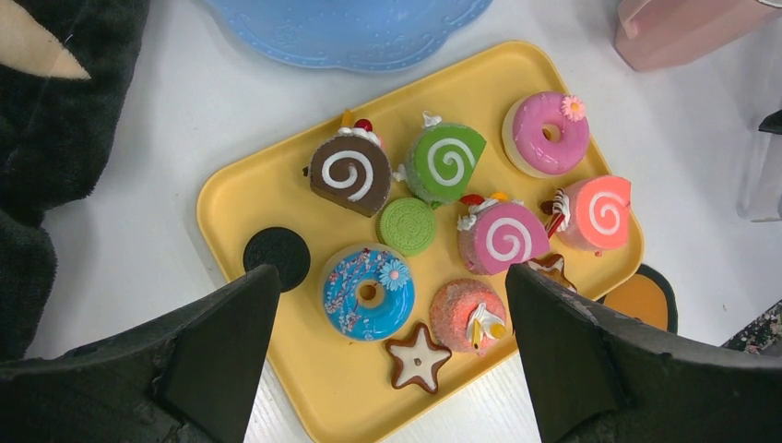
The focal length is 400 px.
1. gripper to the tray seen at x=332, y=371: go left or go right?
left
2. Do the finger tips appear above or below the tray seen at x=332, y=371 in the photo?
above
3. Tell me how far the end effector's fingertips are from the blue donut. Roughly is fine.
0.12 m
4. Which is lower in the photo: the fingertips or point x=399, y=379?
point x=399, y=379
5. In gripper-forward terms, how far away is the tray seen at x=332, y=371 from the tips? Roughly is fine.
0.02 m
